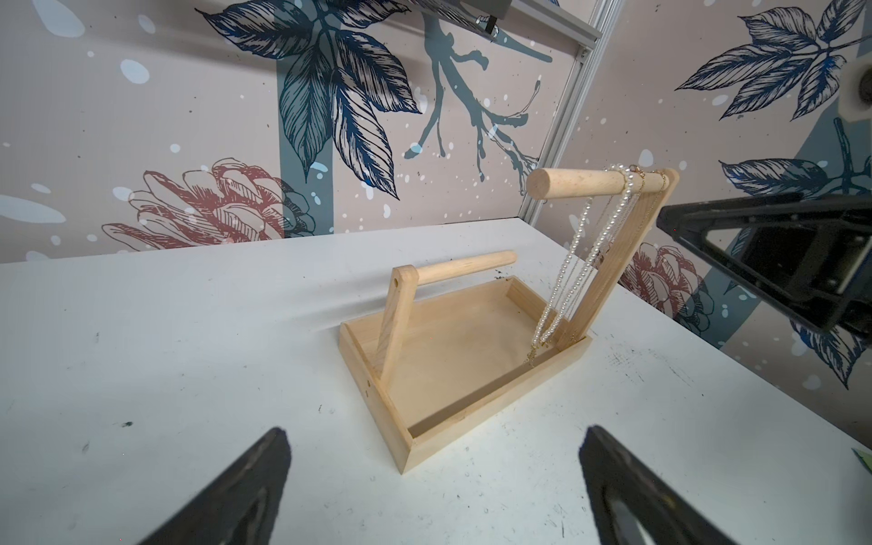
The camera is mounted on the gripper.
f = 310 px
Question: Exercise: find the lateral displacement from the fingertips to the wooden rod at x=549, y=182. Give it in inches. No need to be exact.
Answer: 3 in right

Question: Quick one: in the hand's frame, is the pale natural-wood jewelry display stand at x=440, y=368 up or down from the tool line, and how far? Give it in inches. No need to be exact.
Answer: 7 in down

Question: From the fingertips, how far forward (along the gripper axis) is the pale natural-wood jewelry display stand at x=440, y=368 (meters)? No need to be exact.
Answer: around 0.21 m

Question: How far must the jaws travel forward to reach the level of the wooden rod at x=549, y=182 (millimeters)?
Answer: around 129 mm

